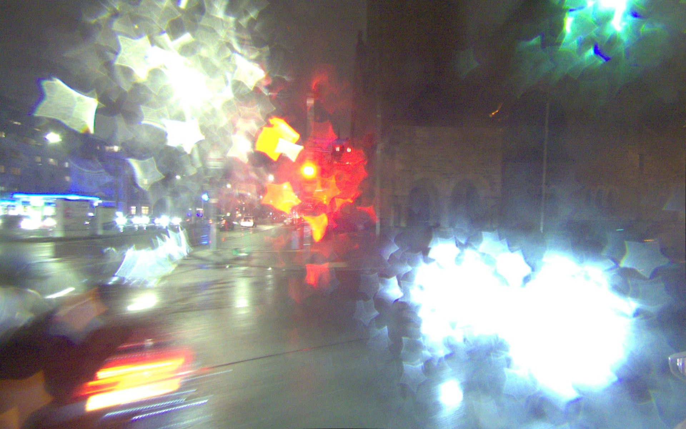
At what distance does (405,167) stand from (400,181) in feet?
2.83

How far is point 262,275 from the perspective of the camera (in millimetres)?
8896

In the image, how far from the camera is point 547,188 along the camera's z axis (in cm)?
3052

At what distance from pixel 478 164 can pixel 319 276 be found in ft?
55.1

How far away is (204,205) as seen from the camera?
18.6 meters

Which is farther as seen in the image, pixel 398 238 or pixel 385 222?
pixel 385 222

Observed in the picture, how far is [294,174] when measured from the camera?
6017 centimetres

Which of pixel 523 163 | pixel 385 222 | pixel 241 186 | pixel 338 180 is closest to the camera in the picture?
pixel 241 186

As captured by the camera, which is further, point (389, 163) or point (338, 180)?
point (338, 180)

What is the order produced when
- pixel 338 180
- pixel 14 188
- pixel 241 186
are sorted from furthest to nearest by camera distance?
pixel 14 188 → pixel 338 180 → pixel 241 186

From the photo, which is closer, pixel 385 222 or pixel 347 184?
pixel 385 222

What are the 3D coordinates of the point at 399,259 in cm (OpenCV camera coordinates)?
(177, 133, 1152)

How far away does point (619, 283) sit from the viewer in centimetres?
359

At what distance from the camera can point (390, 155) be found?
22217 mm

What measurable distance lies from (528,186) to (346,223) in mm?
16886

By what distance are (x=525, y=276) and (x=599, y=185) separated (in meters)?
33.9

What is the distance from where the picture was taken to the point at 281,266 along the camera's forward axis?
11.0 metres

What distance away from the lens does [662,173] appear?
3222 centimetres

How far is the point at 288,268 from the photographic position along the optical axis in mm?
10635

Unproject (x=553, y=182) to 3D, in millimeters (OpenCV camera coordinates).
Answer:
(17922, -2882, 30279)

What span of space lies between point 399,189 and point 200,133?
11.9 m

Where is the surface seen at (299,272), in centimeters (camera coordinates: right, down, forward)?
(-125, 145, 955)

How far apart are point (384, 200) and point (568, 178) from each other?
54.6 feet
